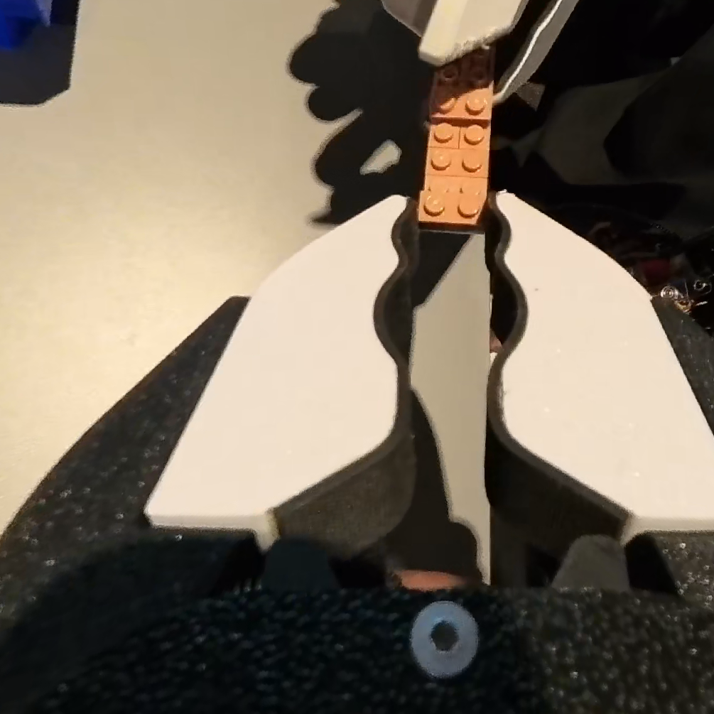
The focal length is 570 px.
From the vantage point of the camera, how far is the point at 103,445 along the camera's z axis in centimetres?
7.9

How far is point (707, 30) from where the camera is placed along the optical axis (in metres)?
0.32

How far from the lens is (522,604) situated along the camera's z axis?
0.180 feet

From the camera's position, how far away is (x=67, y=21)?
0.875ft

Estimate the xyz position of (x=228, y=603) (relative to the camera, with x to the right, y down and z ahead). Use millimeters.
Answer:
(-11, 21, 59)

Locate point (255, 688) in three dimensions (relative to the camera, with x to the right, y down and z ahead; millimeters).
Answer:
(-7, 25, 54)

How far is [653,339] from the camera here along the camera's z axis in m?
0.08

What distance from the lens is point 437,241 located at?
28.5cm

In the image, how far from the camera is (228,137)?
0.890 feet

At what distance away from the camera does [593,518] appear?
0.07 metres

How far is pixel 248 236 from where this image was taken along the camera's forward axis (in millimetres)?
265
